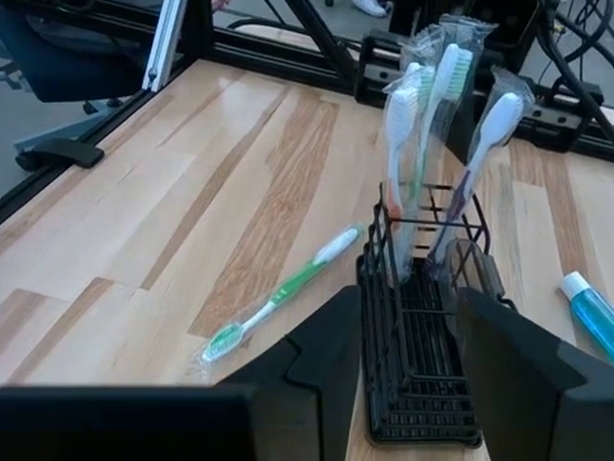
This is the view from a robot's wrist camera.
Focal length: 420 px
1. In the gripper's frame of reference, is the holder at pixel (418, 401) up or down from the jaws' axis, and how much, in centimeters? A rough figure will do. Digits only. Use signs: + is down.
15
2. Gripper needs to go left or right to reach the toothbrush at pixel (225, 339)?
left
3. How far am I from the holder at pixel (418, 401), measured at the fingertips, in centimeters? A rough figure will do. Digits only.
20
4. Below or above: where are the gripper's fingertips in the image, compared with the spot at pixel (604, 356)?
above
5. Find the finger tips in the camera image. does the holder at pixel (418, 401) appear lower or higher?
lower
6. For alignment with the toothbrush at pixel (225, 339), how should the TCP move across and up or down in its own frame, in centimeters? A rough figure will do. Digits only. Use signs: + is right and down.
-12, 12
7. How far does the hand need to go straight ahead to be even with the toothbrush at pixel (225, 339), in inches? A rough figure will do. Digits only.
6
